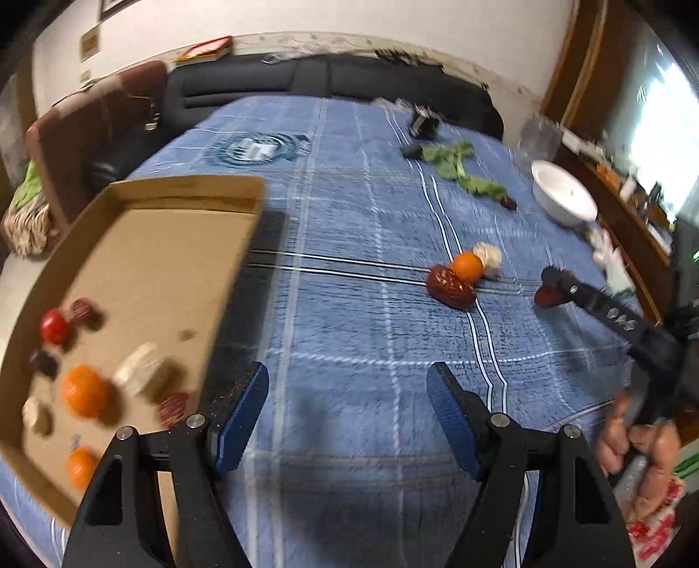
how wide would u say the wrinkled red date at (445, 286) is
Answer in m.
roughly 0.024m
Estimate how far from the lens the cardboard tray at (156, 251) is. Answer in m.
roughly 0.193m
